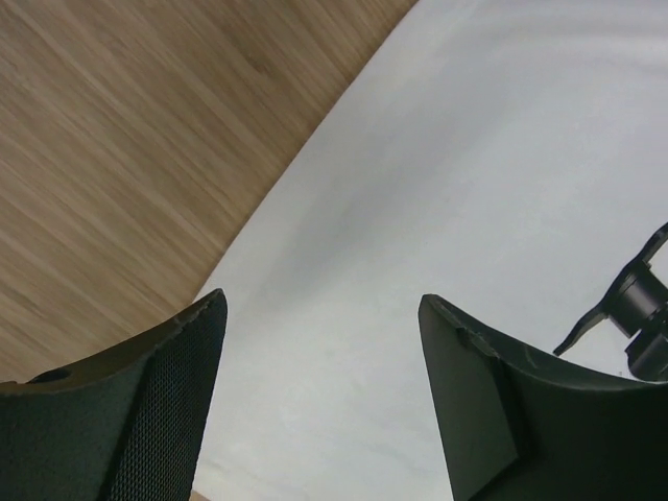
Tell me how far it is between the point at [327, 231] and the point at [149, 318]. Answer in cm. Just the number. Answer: 10.4
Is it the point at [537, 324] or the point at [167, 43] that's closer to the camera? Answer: point at [167, 43]
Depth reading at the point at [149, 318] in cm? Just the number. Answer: 21.5
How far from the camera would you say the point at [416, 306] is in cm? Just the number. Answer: 23.6
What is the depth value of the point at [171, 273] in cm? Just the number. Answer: 21.0
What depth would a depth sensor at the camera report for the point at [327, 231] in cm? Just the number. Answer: 21.5
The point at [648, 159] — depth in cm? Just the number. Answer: 22.9
